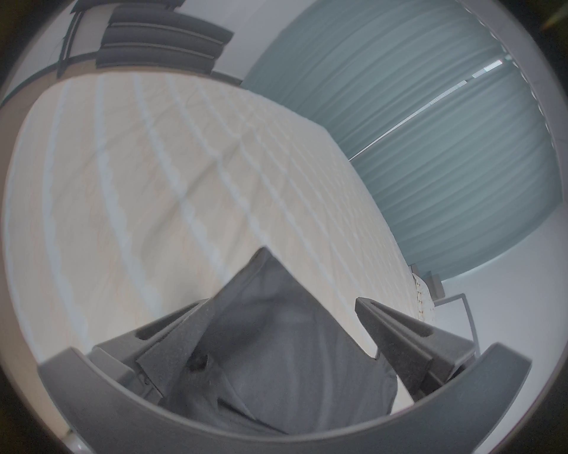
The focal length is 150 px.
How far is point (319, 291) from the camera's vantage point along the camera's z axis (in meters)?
0.25

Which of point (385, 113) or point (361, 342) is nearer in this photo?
point (361, 342)

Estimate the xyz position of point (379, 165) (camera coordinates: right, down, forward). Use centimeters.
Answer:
(88.7, -57.2, 122.0)

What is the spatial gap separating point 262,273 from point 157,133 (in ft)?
0.83

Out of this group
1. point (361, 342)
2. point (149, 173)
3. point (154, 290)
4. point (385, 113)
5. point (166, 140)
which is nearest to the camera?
point (154, 290)

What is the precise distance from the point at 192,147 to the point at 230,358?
27.7 cm

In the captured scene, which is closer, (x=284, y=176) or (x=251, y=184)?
(x=251, y=184)

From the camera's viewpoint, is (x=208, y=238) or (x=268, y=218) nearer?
(x=208, y=238)

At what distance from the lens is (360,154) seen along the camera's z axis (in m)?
1.27

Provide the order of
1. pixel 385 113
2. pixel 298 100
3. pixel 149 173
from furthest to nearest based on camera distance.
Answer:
pixel 298 100 > pixel 385 113 > pixel 149 173

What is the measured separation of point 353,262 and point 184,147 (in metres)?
0.44

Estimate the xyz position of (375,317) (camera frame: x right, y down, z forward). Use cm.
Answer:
(4.6, 4.6, 6.4)

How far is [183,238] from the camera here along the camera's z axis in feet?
0.48

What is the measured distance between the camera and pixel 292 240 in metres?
0.26

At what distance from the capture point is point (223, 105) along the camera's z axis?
0.30 m

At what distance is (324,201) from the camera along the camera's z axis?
41.1 cm

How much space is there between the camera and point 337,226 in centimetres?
40.1

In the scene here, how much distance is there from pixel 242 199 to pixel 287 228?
0.294ft

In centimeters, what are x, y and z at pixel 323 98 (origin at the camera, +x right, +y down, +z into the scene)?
(39.3, -128.1, 122.7)

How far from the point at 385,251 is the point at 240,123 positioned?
2.576 ft

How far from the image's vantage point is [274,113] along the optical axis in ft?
1.60

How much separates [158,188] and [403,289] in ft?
3.38

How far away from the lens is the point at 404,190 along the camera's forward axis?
118.0cm
